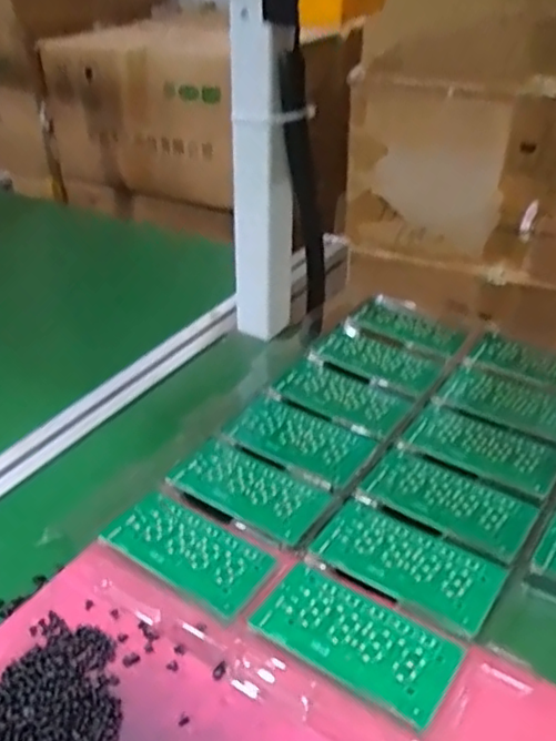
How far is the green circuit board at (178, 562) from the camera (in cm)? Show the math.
Opposite edges: (125, 513), (256, 593)
True size ≈ 10.0 cm
Apparent size = sqrt((256 - 125)^2 + (593 - 513)^2) = 153 px
Focal length ≈ 700 px
Depth = focal length * true size / apparent size = 700 * 10.0 / 153 = 45.8 cm
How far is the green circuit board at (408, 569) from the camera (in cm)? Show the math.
Opposite edges: (329, 522), (492, 607)
True size ≈ 11.5 cm
Apparent size = sqrt((492 - 329)^2 + (607 - 522)^2) = 184 px
Depth = focal length * true size / apparent size = 700 * 11.5 / 184 = 43.8 cm
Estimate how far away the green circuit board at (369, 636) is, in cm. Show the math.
Opposite edges: (269, 592), (444, 694)
True size ≈ 11.5 cm
Apparent size = sqrt((444 - 269)^2 + (694 - 592)^2) = 203 px
Depth = focal length * true size / apparent size = 700 * 11.5 / 203 = 39.7 cm
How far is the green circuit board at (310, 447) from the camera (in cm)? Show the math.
Opposite edges: (241, 414), (362, 467)
True size ≈ 10.2 cm
Apparent size = sqrt((362 - 241)^2 + (467 - 414)^2) = 132 px
Depth = focal length * true size / apparent size = 700 * 10.2 / 132 = 54.1 cm
